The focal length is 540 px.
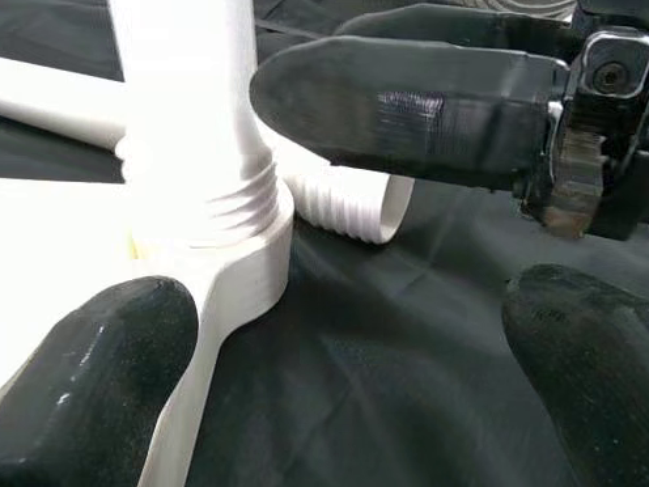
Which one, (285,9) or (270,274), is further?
(285,9)

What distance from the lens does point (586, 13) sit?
0.360ft

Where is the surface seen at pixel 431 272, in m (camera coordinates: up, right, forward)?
(-0.010, 0.037, 0.187)

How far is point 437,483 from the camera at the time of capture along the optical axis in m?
0.124

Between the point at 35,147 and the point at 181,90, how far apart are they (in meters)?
0.132

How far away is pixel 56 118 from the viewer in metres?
0.220

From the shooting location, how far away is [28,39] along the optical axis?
0.316m

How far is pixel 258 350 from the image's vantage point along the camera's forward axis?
15.6cm

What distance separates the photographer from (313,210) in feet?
0.640

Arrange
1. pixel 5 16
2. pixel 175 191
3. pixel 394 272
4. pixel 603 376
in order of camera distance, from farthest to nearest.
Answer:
pixel 5 16 → pixel 394 272 → pixel 175 191 → pixel 603 376

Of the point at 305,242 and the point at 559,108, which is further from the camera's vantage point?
the point at 305,242

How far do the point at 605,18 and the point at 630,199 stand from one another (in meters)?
0.036

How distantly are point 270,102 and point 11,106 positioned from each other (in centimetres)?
16.7

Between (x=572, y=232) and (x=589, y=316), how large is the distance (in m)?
0.034

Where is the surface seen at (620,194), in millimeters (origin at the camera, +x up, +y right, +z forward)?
(10, 61, 113)

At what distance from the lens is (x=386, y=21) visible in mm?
132

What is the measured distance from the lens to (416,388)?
0.479 ft

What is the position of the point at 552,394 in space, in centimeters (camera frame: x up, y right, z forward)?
(-2.3, 3.5, 8.3)

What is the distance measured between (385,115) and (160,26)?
2.18 inches

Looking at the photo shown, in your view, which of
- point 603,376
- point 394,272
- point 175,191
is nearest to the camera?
point 603,376

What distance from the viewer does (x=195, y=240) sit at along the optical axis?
0.144m
